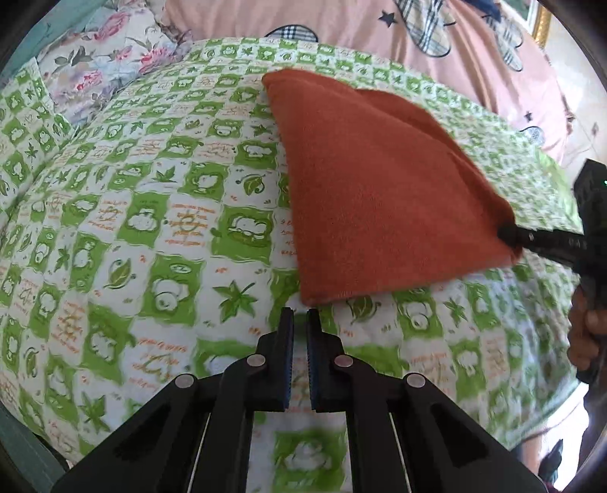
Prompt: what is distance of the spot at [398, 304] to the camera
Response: About 0.142 metres.

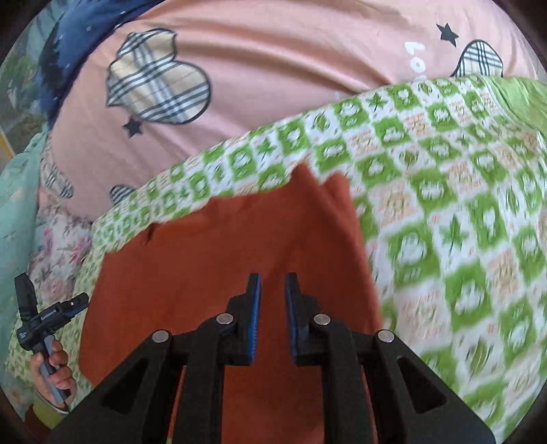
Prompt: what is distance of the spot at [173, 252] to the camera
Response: About 0.254 metres.

